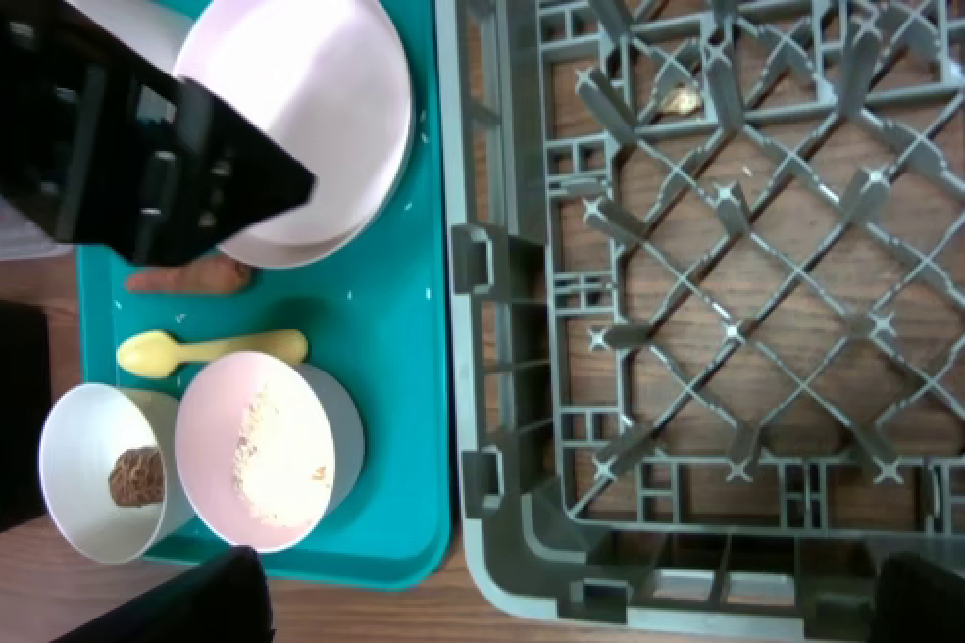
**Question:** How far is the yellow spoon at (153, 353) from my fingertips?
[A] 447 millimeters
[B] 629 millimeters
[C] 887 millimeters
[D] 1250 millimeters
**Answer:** [A]

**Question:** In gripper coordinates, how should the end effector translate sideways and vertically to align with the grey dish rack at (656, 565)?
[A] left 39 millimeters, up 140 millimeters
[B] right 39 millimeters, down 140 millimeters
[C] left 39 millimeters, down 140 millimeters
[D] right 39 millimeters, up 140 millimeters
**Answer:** [B]

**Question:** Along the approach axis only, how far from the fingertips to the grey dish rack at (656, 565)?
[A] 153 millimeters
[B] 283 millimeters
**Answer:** [A]

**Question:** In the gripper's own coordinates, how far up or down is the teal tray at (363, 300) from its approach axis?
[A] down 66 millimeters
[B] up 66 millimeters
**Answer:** [A]

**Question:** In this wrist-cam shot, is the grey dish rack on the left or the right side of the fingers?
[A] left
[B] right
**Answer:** [B]

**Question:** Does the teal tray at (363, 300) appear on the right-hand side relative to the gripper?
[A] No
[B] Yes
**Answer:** [A]

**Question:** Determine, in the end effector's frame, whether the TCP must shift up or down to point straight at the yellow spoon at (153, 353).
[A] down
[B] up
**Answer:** [A]

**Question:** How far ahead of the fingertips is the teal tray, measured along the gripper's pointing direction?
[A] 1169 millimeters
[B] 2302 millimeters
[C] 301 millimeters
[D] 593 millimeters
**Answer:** [C]

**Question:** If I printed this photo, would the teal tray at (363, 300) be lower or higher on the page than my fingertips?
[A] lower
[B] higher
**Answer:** [B]

